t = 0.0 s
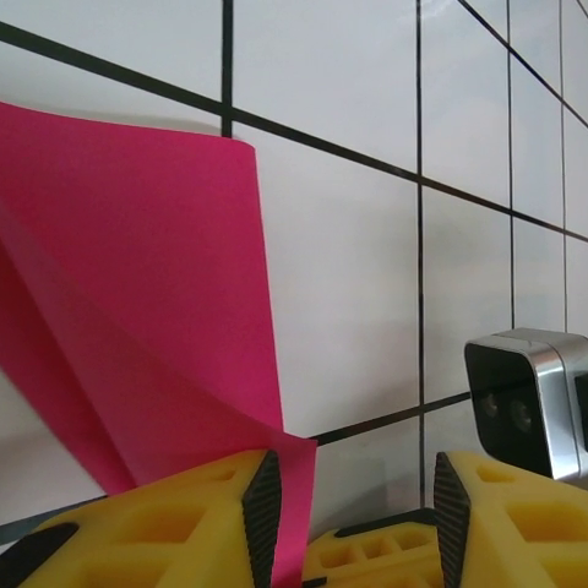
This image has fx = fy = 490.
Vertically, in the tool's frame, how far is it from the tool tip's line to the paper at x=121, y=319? 0.019 m up in the tool frame.
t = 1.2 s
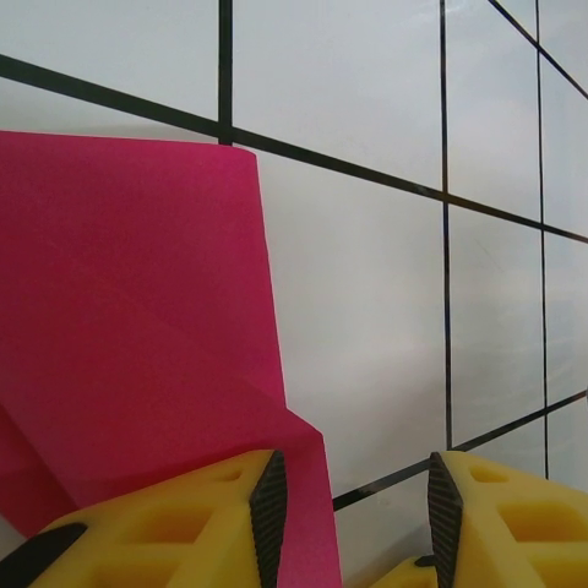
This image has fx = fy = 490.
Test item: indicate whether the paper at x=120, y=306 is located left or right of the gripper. My answer: left.
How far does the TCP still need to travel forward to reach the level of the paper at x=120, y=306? Approx. 0.010 m.
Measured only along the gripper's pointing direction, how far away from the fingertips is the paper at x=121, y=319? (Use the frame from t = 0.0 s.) Approximately 0.027 m.
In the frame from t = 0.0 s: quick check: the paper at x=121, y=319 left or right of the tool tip Going by the photo, left.
